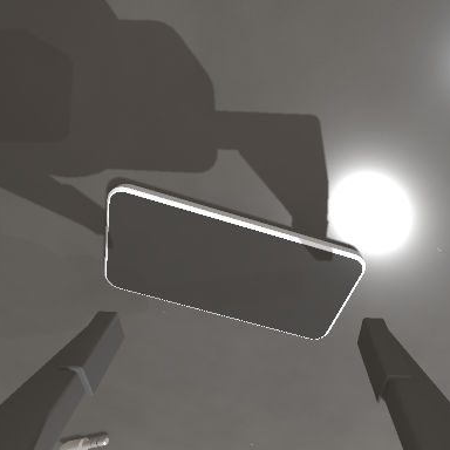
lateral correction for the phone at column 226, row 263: Left 1.1 cm
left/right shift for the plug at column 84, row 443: Left 16.5 cm
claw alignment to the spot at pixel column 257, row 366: Right 0.6 cm, down 9.7 cm
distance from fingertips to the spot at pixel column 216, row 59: 11.9 cm
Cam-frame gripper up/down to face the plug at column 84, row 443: Down
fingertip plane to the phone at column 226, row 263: 4.3 cm
